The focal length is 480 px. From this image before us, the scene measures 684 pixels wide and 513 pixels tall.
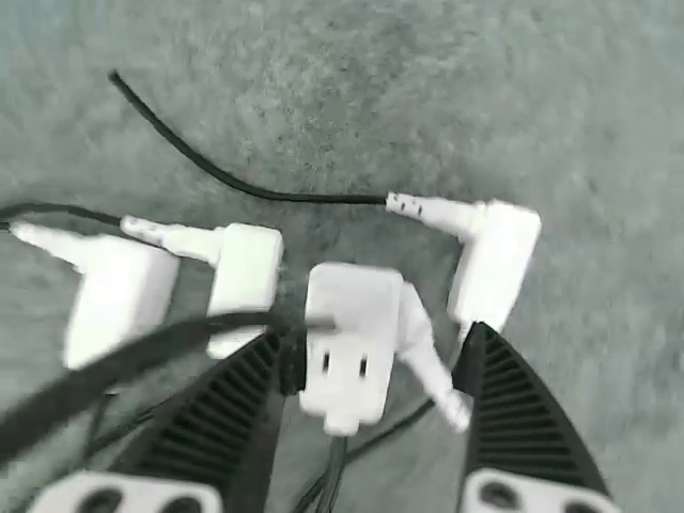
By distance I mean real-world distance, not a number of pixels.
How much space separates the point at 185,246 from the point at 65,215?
0.059m

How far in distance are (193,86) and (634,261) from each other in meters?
0.209

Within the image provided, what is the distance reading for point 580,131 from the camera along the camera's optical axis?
0.222 metres

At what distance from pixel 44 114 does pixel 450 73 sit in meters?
0.176

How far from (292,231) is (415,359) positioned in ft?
0.246

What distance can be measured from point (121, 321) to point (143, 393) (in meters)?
0.041

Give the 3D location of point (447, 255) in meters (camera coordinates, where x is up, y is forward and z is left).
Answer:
(-0.002, 0.211, -0.048)

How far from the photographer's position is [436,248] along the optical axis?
0.693ft

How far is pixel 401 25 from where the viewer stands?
220mm

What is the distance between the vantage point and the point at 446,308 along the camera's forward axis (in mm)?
209

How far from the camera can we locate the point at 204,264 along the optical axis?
20.4 centimetres

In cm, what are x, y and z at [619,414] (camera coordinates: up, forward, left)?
(-7.0, 20.9, -12.1)

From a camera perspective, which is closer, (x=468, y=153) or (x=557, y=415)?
(x=557, y=415)

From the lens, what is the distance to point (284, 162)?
21.1cm

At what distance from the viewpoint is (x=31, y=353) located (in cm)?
19.3

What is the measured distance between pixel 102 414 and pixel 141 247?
73 mm

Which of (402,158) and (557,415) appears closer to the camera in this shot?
(557,415)

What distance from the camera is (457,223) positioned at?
0.635 feet

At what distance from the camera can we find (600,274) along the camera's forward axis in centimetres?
21.6

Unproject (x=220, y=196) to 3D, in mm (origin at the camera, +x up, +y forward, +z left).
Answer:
(24, 207, 50)
